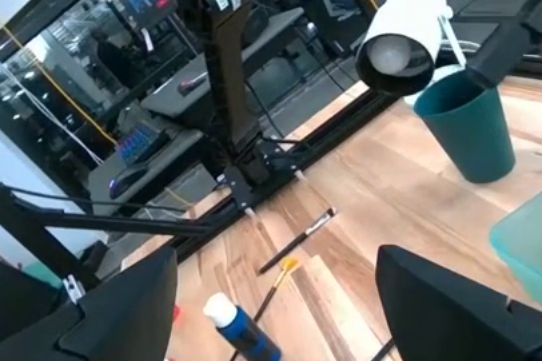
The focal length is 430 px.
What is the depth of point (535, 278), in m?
0.30
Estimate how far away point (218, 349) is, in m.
0.53
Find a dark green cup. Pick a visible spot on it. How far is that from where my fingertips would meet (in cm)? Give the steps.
Where the fingertips would meet: at (284, 260), depth ≈ 10.9 cm
Dark green cup: at (467, 119), depth ≈ 42.2 cm
Forward = object depth - fingertip depth = 42.2 - 10.9 = 31.3 cm
Right of the fingertips ≈ 21.0 cm
Down from the fingertips ≈ -8.4 cm
Total distance = √(forward² + right² + down²) = √(31.3² + 21.0² + (-8.4)²) = 38.6 cm
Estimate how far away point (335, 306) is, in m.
0.47
